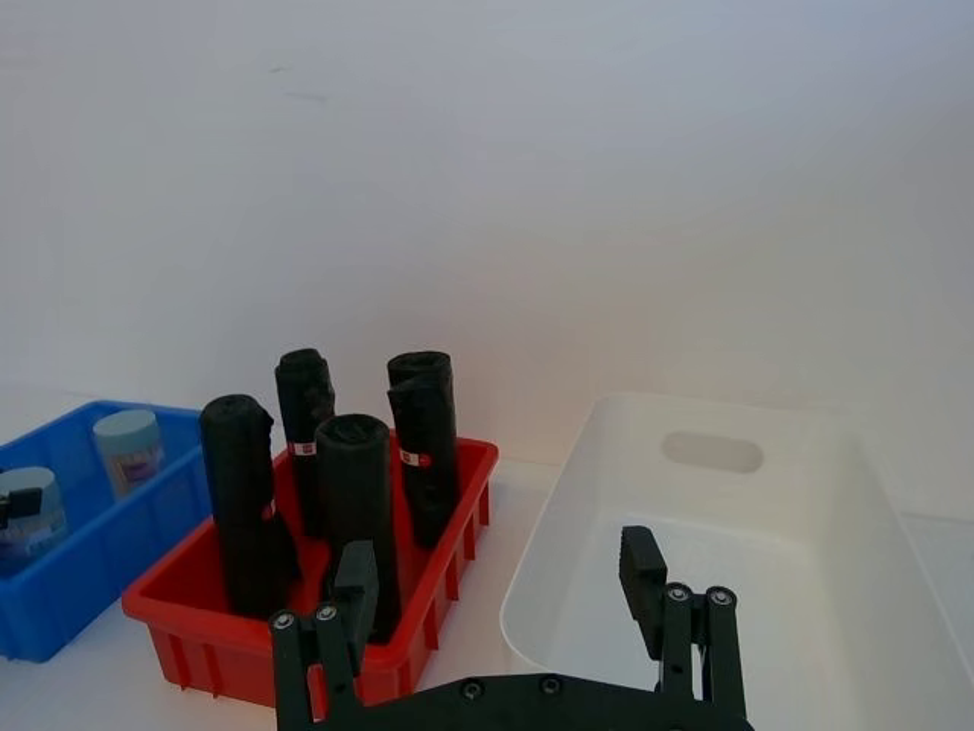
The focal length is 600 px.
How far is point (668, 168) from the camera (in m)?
0.485
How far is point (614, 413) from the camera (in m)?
0.500
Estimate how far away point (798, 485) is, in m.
0.468
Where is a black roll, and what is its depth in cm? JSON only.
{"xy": [420, 376], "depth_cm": 42.7}
